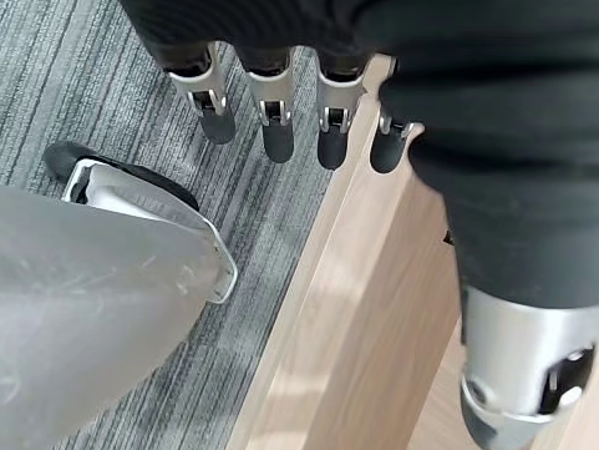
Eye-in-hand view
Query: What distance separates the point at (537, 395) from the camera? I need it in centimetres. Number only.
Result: 6.8
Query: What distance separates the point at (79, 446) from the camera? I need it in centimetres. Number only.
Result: 53.4
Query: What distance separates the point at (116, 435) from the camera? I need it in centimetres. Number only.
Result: 55.2
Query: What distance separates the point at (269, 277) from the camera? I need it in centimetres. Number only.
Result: 62.8
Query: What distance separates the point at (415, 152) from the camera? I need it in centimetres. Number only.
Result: 6.6
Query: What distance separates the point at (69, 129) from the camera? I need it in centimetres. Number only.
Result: 50.0
